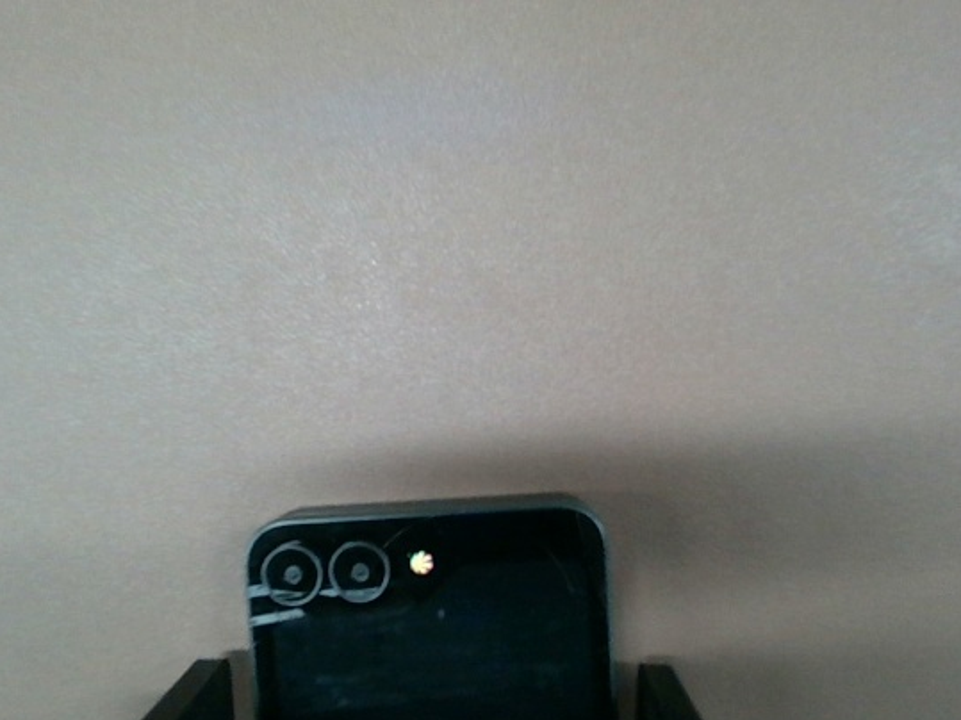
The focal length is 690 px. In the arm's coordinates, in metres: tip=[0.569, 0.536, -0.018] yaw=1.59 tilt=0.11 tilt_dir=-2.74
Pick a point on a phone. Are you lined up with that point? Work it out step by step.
Phone: pixel (432, 649)
Spot straight below the gripper: (440, 681)
Gap right in the image ~ 0.001 m
Gap up in the image ~ 0.018 m
Image right, in the arm's axes = (cos(yaw), sin(yaw)) = (cos(1.59), sin(1.59)) = (-0.019, 1.000)
Image up, in the arm's axes = (-sin(yaw), cos(yaw)) = (-1.000, -0.019)
Move = gap right * image right + gap up * image up = 0.001 * (-0.019, 1.000) + 0.018 * (-1.000, -0.019) = (-0.018, 0.001) m
Target = tip + move = (0.569, 0.536) + (-0.018, 0.001) = (0.551, 0.537) m
Distance to move = sqrt((-0.018)**2 + 0.001**2) = 0.018 m
Lined up (within 0.02 m)? 0.018 < 0.02, so yes
